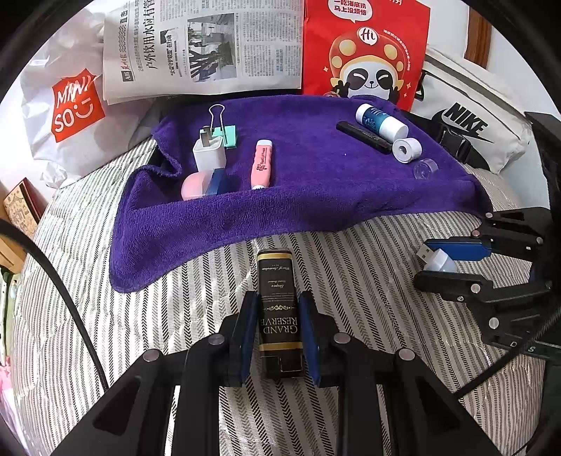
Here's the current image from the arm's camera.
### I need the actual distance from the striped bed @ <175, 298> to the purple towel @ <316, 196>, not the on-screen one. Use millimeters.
Roughly 111mm.

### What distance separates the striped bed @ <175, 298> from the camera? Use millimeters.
Roughly 125mm.

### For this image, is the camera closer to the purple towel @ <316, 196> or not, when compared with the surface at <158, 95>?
Yes.

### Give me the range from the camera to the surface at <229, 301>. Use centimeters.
Roughly 12.5cm.

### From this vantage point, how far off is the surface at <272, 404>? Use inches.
Roughly 3.6in.

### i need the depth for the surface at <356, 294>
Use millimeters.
Roughly 127mm.

